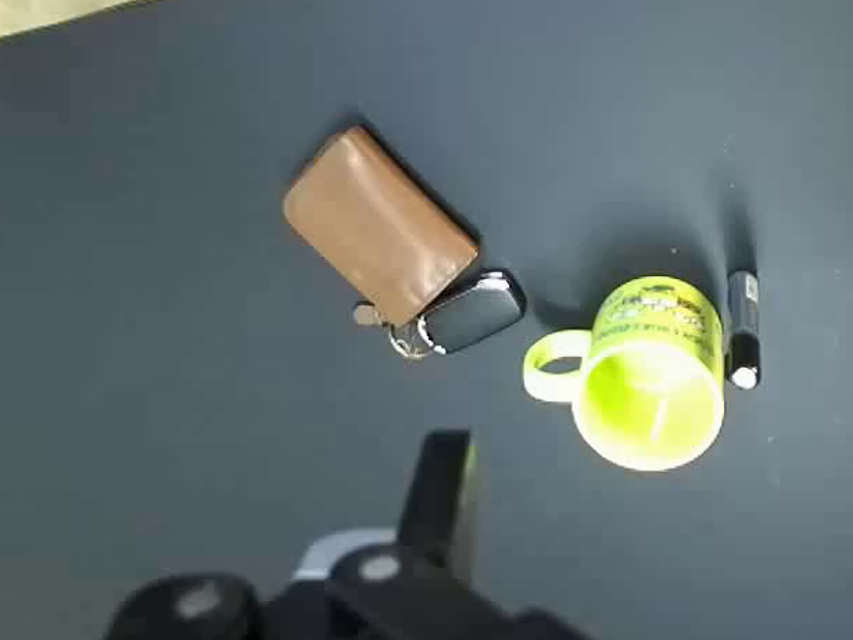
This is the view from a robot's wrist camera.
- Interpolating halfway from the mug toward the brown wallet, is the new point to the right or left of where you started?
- Left
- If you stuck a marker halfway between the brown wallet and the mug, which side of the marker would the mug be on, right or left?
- Right
